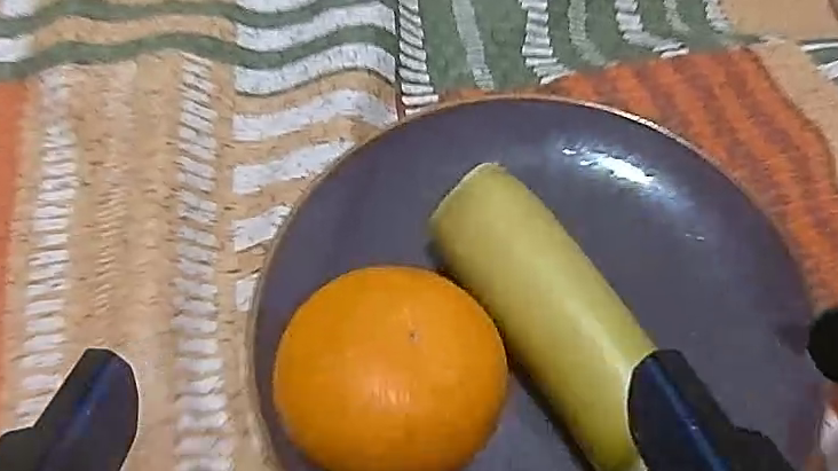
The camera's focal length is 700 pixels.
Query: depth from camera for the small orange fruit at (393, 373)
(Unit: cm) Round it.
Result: 17 cm
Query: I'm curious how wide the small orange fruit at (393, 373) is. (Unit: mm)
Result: 61 mm
